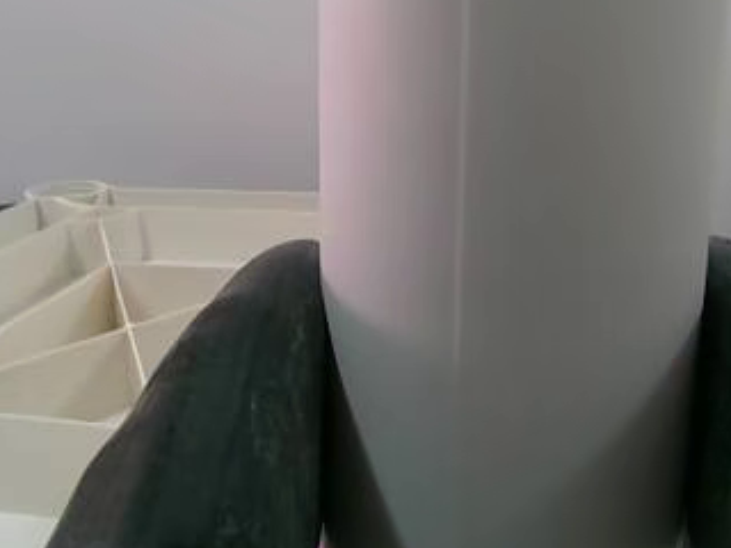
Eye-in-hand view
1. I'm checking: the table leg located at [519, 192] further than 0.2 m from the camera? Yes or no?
no
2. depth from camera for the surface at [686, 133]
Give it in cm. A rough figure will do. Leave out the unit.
7
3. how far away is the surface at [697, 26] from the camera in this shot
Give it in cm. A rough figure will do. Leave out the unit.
7
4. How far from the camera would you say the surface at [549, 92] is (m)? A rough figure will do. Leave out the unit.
0.07
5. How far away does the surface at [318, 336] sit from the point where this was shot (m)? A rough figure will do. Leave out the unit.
0.08
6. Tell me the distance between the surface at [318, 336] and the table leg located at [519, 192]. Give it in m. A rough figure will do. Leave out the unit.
0.02
